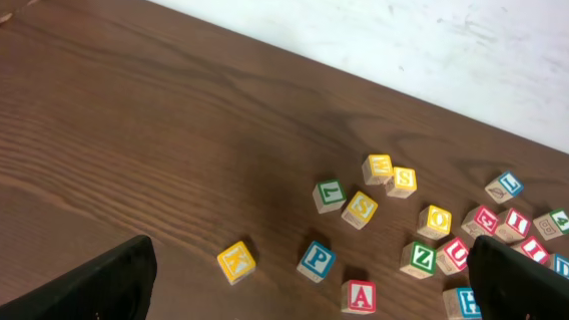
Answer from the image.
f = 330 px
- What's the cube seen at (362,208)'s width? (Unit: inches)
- 1.3 inches
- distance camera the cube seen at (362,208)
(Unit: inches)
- 15.6 inches
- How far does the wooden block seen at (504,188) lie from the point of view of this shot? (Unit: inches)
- 17.6 inches
